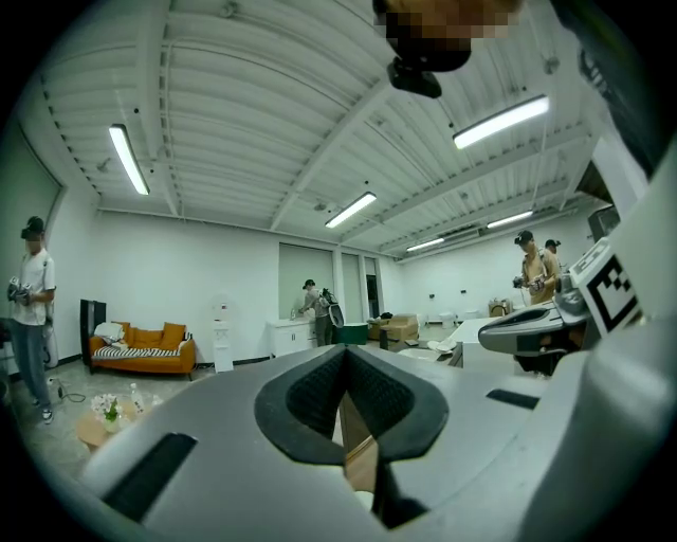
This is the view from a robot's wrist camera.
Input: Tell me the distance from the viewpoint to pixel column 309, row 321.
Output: 2.92 meters.
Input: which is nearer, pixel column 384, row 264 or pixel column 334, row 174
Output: Pixel column 334, row 174.
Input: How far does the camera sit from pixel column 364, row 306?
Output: 4.54 meters.
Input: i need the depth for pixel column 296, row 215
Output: 3.02 meters.
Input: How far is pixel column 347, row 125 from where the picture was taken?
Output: 1.17 meters.
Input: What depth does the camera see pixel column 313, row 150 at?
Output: 1.61 meters.
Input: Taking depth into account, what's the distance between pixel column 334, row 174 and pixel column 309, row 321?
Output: 2.54 meters.
